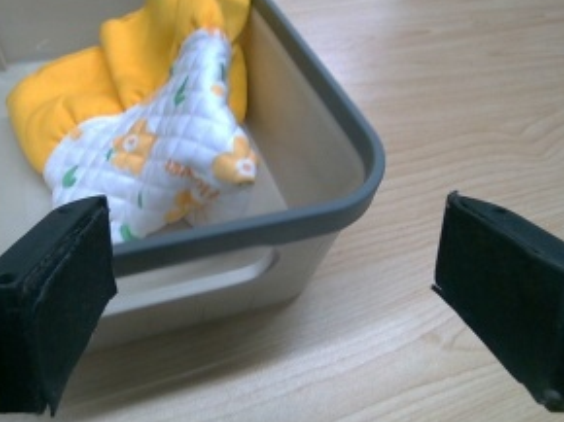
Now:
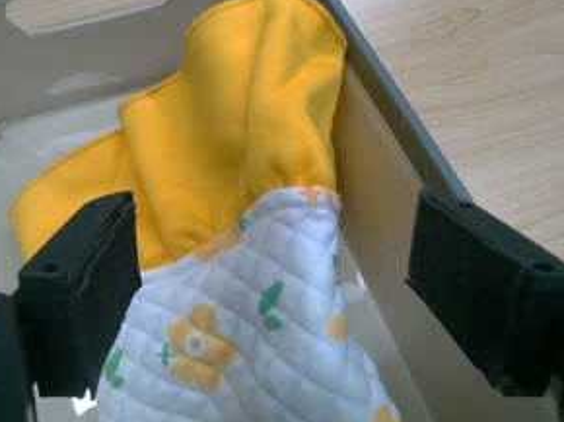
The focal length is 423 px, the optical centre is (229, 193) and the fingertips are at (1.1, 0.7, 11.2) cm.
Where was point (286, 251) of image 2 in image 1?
[193, 62]
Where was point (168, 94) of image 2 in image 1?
[134, 20]
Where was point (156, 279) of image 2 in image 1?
[110, 121]
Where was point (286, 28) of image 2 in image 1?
out of view
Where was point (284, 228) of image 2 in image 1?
[194, 52]
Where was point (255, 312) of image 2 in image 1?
[171, 104]
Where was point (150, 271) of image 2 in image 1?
[107, 117]
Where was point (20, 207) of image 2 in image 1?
[16, 93]
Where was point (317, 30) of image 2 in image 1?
out of view
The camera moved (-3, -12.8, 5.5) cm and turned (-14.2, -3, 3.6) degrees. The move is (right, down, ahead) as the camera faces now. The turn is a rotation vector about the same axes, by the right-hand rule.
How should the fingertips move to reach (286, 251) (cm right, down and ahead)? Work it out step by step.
Match in image 1: (193, 62)
Lens distortion: small
Corrected for the turn = (193, 62) rotated by (14.2, 3, -3.6) degrees = (200, -62)
Shift in y = -62 - 251 = -313 px
Pixels from centre = -62 - 193 = -255 px
Depth = (focal length * move down - pixels from centre * move ahead) / shift = (423 * (-12.8) - (-255) * 5.5) / (-313) = (-5414.4 - (-1402.5)) / (-313) = -4011.9 / (-313) = 12.8 cm
Right of the camera = (x - centre x) * depth / focal length = (286 - 229) * 12.8 / 423 = 1.7 cm
Down from the camera = (y - centre y) * depth / focal length = (251 - 193) * 12.8 / 423 = 1.8 cm
Offset = (right, down, depth) - fingertips = (1.7, 1.8, 12.8) - (1.1, 0.7, 11.2) = (0.6, 1.1, 1.6) cm
Between the fingers? maybe
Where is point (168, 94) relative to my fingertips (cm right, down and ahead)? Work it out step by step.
Match in image 1: (134, 20)
Lens distortion: small
Corrected for the turn = (134, 20) rotated by (14.2, 3, -3.6) degrees = (129, -109)
Shift in y = -109 - 94 = -203 px
Pixels from centre = -109 - 193 = -302 px
Depth = (focal length * move down - pixels from centre * move ahead) / shift = (423 * (-12.8) - (-302) * 5.5) / (-203) = (-5414.4 - (-1661)) / (-203) = -3753.4 / (-203) = 18.5 cm
Right of the camera = (x - centre x) * depth / focal length = (168 - 229) * 18.5 / 423 = -2.7 cm
Down from the camera = (y - centre y) * depth / focal length = (94 - 193) * 18.5 / 423 = -4.3 cm
Offset = (right, down, depth) - fingertips = (-2.7, -4.3, 18.5) - (1.1, 0.7, 11.2) = (-3.8, -5.0, 7.3) cm
Between the fingers? no
